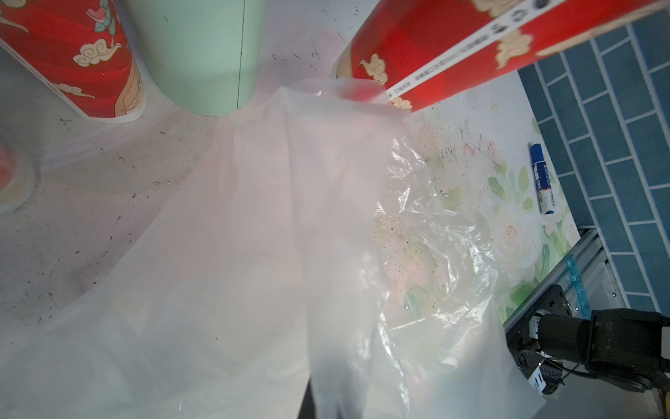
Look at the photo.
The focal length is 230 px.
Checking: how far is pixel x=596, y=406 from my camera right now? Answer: 18.0 inches
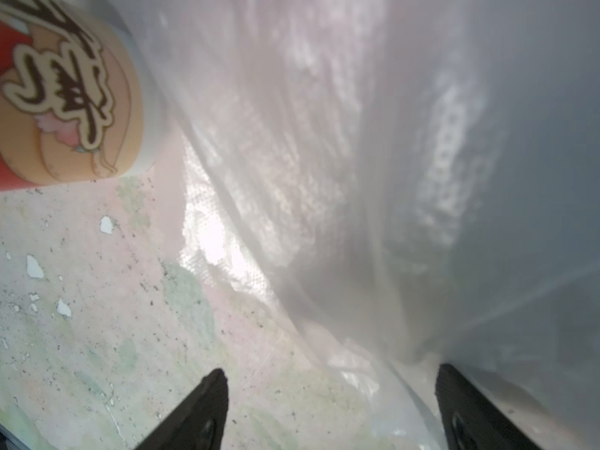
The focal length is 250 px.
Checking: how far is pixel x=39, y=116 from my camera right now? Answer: 3.6 inches
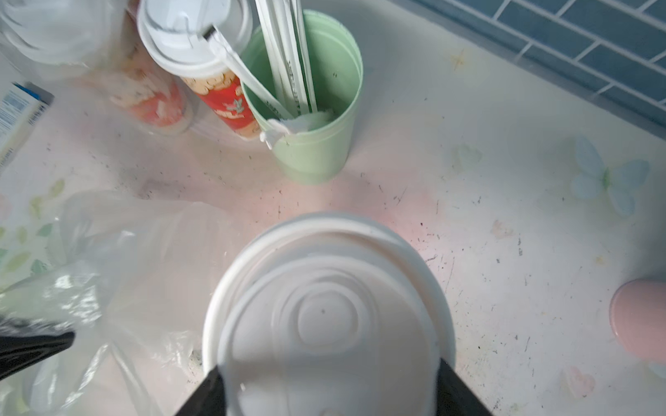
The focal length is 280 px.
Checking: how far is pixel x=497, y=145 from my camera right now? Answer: 16.0 inches
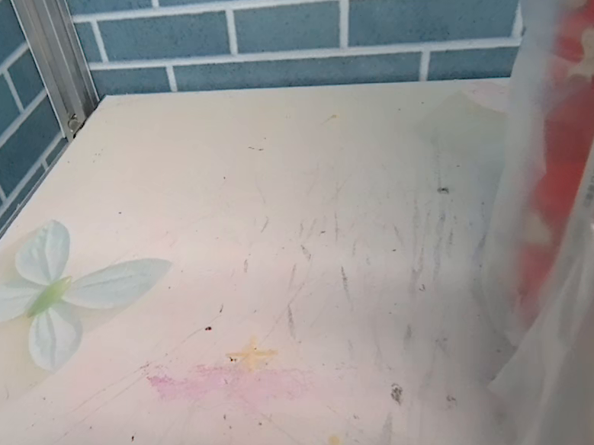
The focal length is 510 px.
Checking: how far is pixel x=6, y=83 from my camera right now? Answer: 15.8 inches
